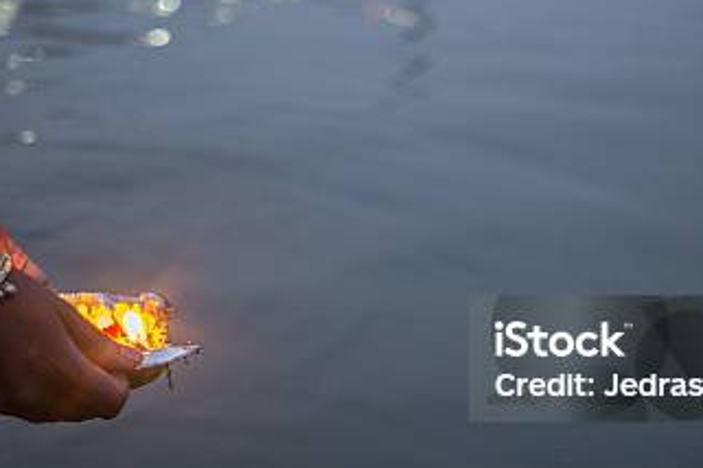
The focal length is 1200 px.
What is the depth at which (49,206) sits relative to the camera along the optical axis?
459cm

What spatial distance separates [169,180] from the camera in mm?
5174

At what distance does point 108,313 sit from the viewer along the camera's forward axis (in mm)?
2240

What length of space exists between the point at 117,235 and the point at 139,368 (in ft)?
8.01

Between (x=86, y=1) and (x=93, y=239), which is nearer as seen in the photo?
(x=93, y=239)

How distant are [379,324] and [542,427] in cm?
82

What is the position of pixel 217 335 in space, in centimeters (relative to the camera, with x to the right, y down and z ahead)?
(-38, 29, 341)

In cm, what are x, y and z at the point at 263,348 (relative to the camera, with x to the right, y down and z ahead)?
(-24, 32, 333)

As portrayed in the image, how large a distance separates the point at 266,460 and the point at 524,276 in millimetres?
1639

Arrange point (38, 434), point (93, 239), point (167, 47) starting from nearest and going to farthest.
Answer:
point (38, 434)
point (93, 239)
point (167, 47)

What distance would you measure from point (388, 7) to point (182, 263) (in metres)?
8.83

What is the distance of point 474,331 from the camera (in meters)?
3.50

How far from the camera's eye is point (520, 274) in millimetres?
4083

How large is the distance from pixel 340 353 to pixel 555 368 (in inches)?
24.5

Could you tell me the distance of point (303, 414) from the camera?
9.58ft

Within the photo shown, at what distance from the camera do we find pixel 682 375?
9.77 feet

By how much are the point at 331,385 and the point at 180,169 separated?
2.47m

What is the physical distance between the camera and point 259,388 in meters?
3.06

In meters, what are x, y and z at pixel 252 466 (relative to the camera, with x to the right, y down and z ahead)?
(-0.21, 0.51, 2.63)

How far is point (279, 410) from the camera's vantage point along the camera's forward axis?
2.93 m

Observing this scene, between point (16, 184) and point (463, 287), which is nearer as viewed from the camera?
point (463, 287)

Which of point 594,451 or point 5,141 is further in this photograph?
point 5,141

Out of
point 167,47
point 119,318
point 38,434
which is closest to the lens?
point 119,318
